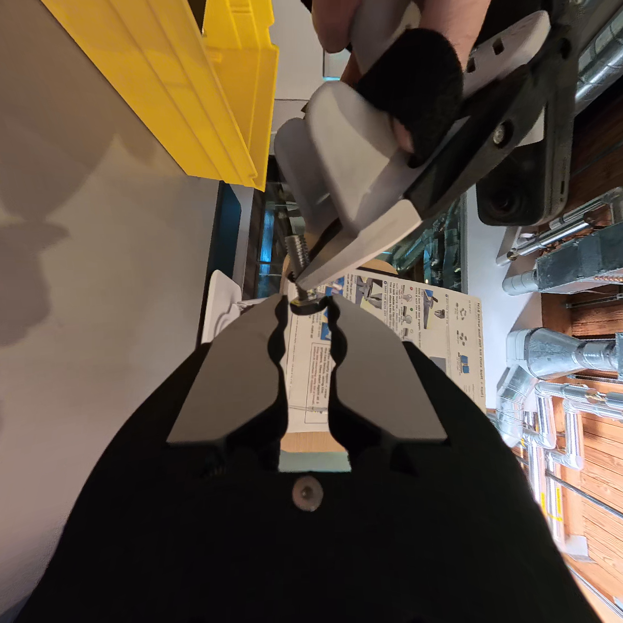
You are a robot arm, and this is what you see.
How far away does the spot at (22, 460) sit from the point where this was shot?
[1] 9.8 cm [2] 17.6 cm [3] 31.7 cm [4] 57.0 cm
2
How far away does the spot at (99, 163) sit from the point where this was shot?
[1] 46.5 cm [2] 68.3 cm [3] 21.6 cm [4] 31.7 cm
3
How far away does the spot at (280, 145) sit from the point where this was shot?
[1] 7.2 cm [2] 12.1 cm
2
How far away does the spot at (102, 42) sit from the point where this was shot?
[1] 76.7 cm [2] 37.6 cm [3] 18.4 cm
3
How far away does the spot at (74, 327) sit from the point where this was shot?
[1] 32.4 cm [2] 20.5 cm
2
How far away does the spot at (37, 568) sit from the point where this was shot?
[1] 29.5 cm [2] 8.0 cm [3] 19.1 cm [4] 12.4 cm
3
